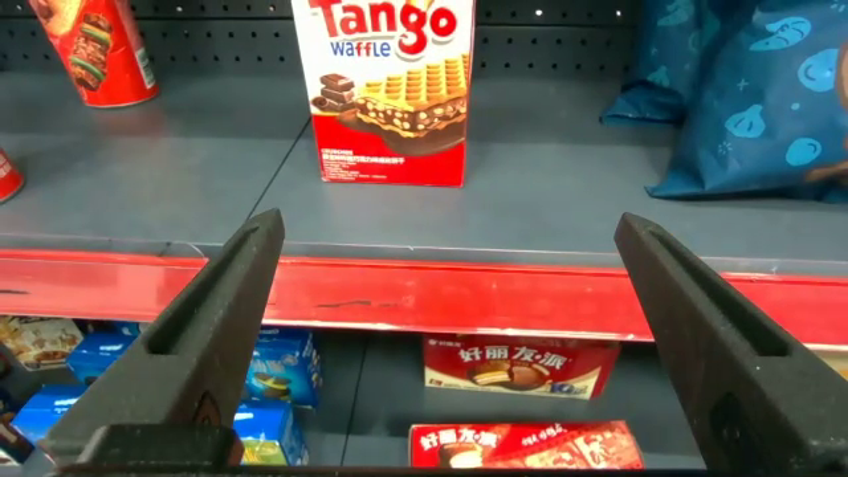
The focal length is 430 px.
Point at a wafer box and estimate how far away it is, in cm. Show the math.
Location: (384, 48)
Opposite edges: (308, 93), (468, 93)
Span in pixels = 468 - 308 = 160 px
Actual span ≈ 10.3 cm
Distance from the camera = focal length · actual span / span in pixels = 430 · 10.3 / 160 = 27.7 cm
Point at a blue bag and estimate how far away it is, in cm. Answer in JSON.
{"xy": [761, 146], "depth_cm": 24.7}
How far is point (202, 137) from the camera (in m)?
0.373
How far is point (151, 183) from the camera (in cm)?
31.2
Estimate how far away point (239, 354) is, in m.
0.095
